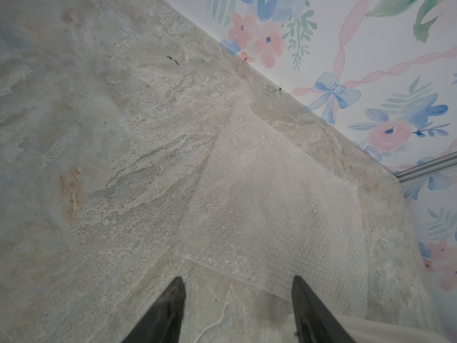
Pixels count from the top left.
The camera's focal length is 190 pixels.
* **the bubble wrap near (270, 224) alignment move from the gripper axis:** Right 0.056 meters / down 0.138 meters.
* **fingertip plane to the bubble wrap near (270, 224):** 0.202 meters.
